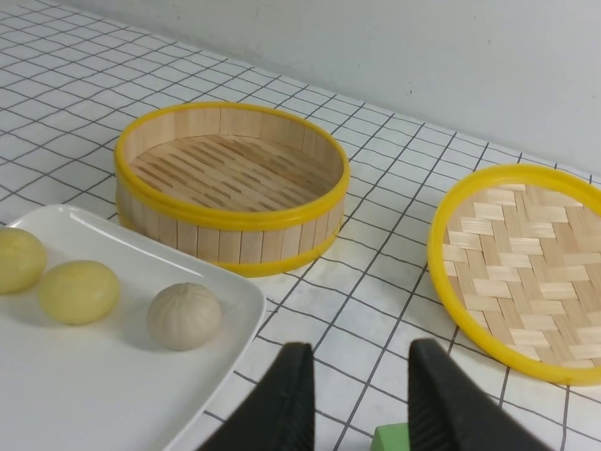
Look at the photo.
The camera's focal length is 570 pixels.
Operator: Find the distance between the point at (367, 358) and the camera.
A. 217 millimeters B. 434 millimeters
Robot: B.
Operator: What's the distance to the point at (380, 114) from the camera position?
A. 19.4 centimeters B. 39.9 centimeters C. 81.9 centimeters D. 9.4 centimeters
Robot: C.
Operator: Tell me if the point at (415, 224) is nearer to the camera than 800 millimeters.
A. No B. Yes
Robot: B.
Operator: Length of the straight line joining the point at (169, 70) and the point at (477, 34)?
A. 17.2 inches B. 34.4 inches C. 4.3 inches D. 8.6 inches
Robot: A.
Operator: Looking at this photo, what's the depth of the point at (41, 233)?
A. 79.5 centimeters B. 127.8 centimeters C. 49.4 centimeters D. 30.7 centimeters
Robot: C.
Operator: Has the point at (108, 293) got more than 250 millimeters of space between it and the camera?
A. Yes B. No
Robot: A.
